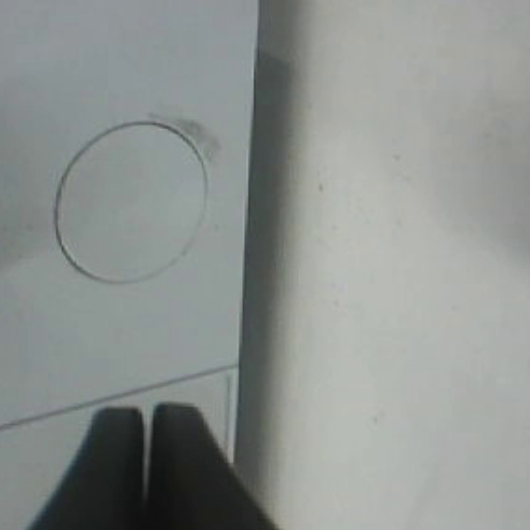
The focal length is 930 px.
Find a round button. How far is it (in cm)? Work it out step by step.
Pixel: (131, 200)
Edges: (133, 124), (133, 280)
Apparent span = 280 - 124 = 156 px
Physical span ~ 3.5 cm
Depth = focal length * physical span / apparent span = 930 * 3.5 / 156 = 20.9 cm
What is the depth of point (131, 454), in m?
0.102
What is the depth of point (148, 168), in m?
0.193
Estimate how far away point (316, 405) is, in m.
0.227
